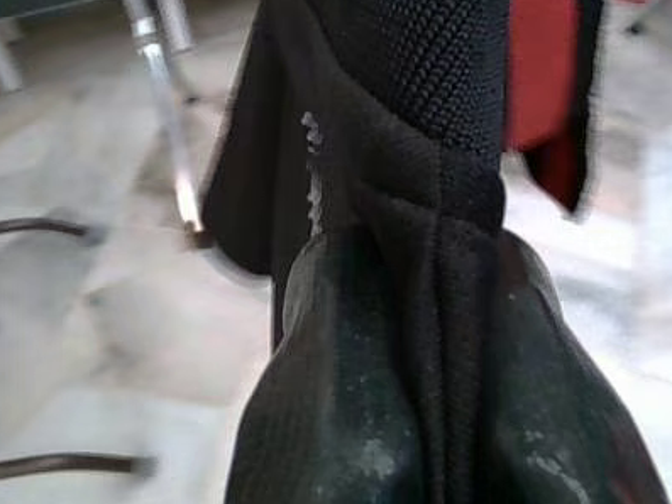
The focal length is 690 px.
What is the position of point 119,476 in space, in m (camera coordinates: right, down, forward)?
(-0.279, 0.289, 0.920)

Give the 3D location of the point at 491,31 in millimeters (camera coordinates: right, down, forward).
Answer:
(16, -23, 69)

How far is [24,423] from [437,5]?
1041 mm

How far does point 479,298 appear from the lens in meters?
0.065

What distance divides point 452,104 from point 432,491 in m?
0.037

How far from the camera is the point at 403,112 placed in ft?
0.230

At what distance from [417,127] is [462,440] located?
3.1 centimetres

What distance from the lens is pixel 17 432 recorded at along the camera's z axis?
3.183 ft

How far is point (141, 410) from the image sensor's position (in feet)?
3.204

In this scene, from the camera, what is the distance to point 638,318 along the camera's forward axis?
100.6 centimetres

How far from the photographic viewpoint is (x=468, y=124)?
6.9cm

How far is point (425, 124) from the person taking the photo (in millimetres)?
69

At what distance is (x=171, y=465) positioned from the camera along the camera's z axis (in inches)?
36.32

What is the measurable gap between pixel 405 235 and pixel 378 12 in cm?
2.4

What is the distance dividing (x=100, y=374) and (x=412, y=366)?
1030 mm

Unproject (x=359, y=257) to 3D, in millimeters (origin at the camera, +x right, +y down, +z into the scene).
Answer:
(3, 1, 71)

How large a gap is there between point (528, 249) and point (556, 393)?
0.061 feet

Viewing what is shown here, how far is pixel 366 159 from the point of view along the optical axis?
0.074 m
